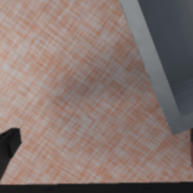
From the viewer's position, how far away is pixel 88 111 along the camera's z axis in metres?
0.192

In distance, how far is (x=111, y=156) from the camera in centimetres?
20.1

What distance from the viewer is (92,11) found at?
6.76 inches

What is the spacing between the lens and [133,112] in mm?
190

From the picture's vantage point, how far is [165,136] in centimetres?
19.4
